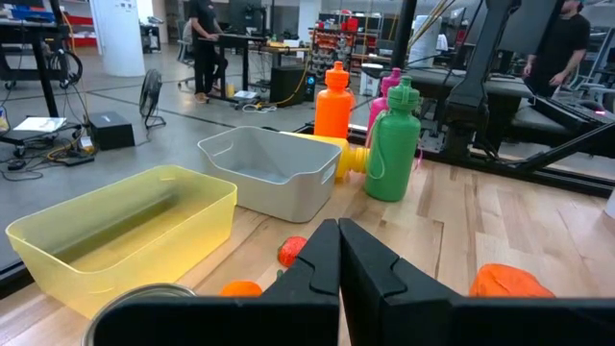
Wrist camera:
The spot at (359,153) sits 22.1 inches from the camera.
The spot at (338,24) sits 168.1 inches from the camera.
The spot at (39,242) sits 11.5 inches from the camera.
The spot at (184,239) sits 12.2 inches from the camera.
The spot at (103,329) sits 1.4 inches from the camera.
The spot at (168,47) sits 229.4 inches from the camera.
